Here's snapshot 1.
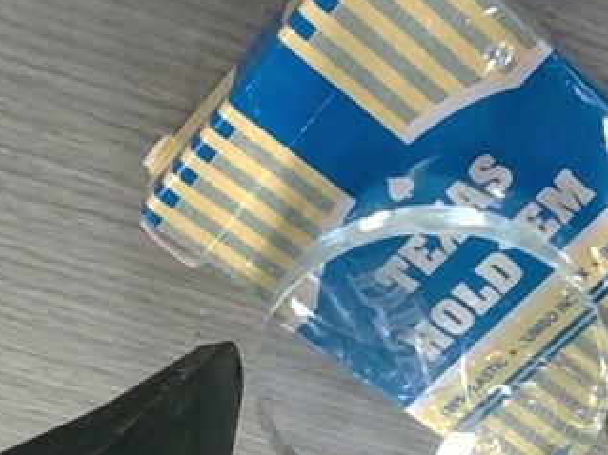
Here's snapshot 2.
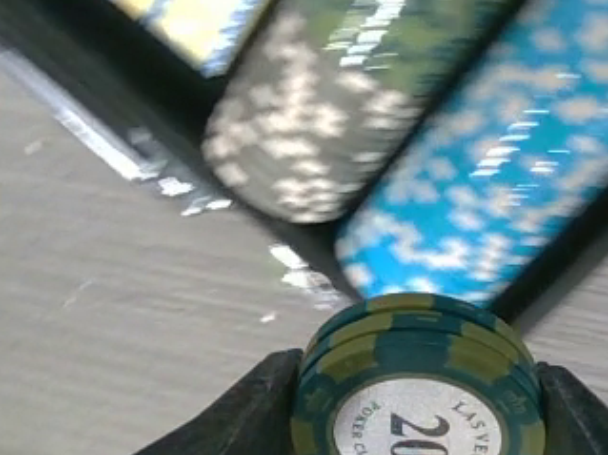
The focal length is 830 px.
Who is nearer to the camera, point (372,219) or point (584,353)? Point (372,219)
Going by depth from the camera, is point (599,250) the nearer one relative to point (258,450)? No
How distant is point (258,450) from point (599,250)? 11.3 cm
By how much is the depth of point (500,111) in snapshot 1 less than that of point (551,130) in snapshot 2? 4.1 cm
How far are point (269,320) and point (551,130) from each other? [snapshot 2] 13.6 cm
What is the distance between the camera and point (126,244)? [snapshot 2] 28.9 cm
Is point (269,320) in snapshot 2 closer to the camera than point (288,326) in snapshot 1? No
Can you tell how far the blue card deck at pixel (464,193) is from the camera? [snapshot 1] 13.3 cm
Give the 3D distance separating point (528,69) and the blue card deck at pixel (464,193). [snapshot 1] 2.2 cm
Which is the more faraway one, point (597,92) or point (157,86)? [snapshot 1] Point (157,86)
